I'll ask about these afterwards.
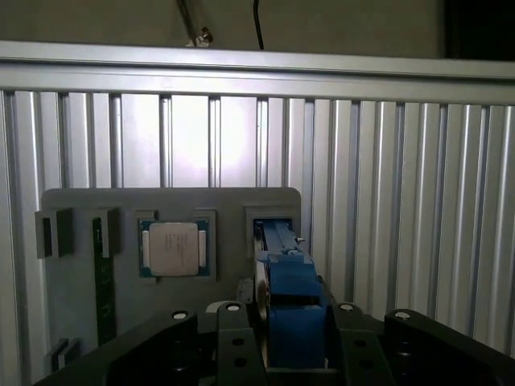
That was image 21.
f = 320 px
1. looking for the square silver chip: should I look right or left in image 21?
left
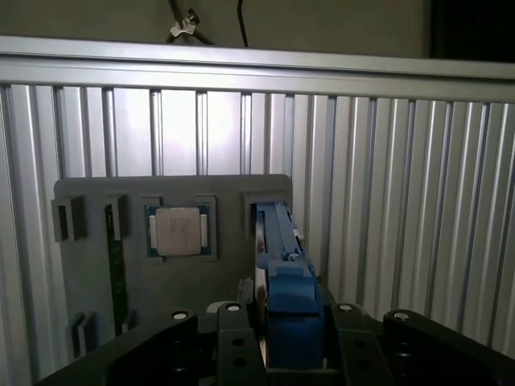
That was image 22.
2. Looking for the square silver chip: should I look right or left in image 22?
left
